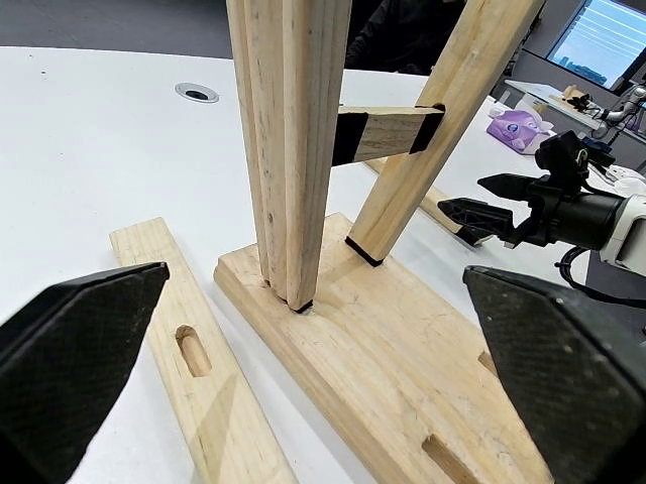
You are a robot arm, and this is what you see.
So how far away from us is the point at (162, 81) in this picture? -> approximately 415 mm
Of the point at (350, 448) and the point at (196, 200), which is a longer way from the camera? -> the point at (196, 200)
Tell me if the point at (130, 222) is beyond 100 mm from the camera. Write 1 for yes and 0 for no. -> 1
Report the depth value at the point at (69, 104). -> approximately 315 mm
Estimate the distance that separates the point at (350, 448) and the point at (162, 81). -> approximately 483 mm
